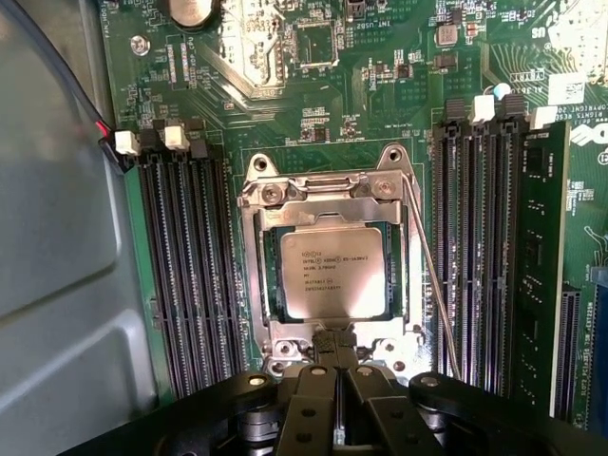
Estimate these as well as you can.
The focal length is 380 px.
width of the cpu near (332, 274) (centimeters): 4.4
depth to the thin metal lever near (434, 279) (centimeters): 16.0
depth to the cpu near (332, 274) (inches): 6.2
